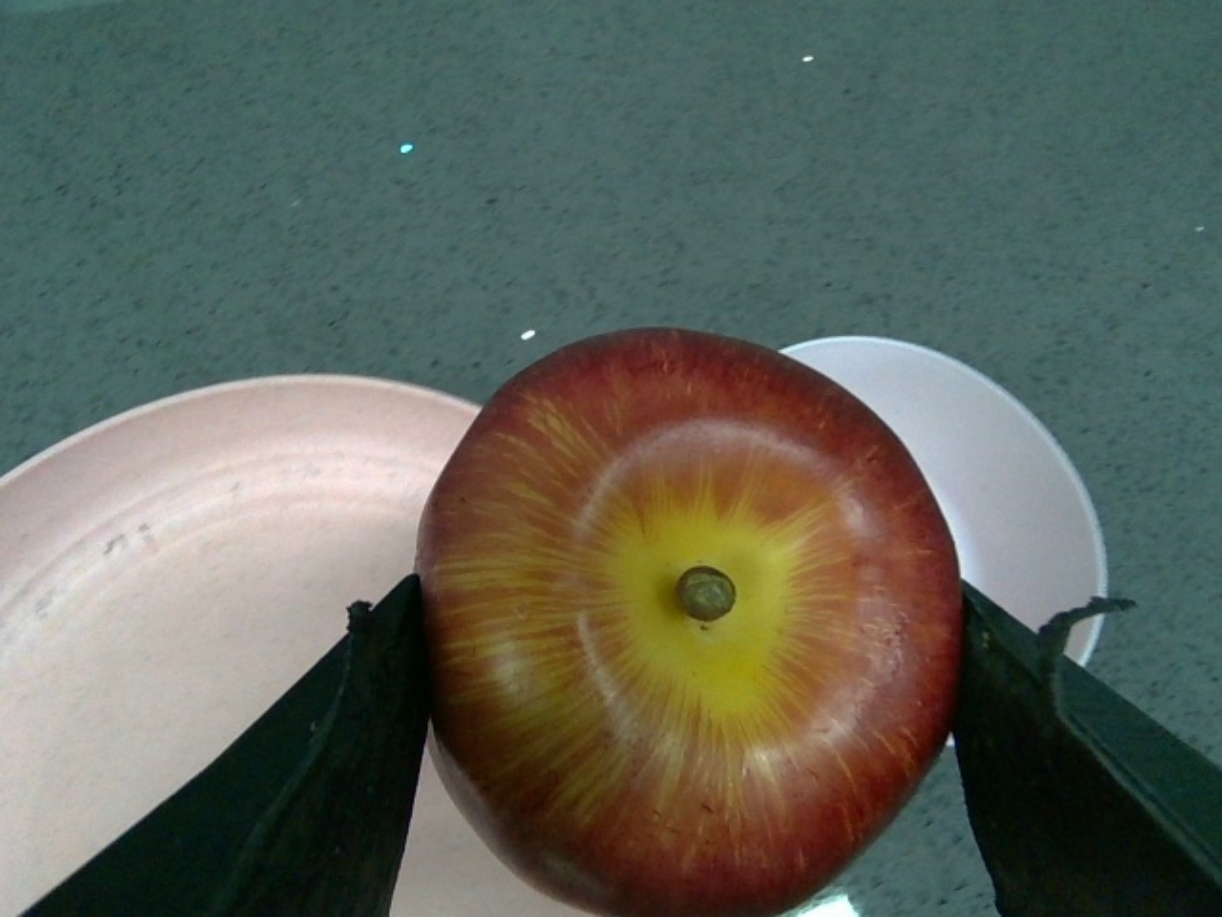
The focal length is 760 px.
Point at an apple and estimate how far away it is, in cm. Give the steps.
Pixel: (690, 572)
Edge pixels: (425, 627), (960, 616)
Size in pixels = √((960 − 425)² + (627 − 616)²) = 535 px
True size ≈ 6.3 cm
Depth = focal length × true size / size in pixels = 760 × 6.3 / 535 = 8.9 cm
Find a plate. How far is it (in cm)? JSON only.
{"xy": [1012, 495], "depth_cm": 22.8}
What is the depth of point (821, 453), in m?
0.089
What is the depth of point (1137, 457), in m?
0.282
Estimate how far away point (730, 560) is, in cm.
8.6
